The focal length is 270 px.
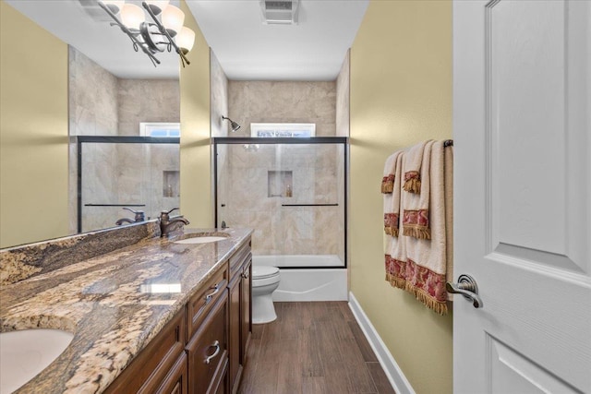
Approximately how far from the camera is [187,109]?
2.15 metres

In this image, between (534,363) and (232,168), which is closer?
(534,363)

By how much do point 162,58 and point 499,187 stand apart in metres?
1.95

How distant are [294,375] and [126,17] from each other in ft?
7.59

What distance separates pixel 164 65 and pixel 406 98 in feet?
5.00

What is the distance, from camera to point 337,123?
11.6 feet

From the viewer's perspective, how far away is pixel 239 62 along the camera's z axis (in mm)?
3082

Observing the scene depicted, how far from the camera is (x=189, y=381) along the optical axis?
0.80 meters

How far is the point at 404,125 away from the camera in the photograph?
1.50 metres

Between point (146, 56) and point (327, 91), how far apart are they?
8.15 ft

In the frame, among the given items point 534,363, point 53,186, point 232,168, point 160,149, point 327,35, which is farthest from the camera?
point 232,168

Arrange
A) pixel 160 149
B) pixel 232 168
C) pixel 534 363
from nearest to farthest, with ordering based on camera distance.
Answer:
1. pixel 534 363
2. pixel 160 149
3. pixel 232 168

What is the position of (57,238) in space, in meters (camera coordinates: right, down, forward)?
(-0.91, 0.16, 1.02)

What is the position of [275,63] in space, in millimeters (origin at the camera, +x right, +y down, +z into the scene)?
(-230, -1550, 3109)

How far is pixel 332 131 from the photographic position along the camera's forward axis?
12.0 feet

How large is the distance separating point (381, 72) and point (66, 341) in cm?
206

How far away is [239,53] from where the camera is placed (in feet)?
9.47

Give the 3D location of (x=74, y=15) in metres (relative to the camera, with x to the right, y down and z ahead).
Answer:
(-0.88, -0.73, 1.07)

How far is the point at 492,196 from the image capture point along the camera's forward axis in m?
0.64

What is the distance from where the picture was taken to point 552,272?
500mm

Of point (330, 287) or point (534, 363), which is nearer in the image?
point (534, 363)

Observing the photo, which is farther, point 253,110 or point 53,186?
point 253,110

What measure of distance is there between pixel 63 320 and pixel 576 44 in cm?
114
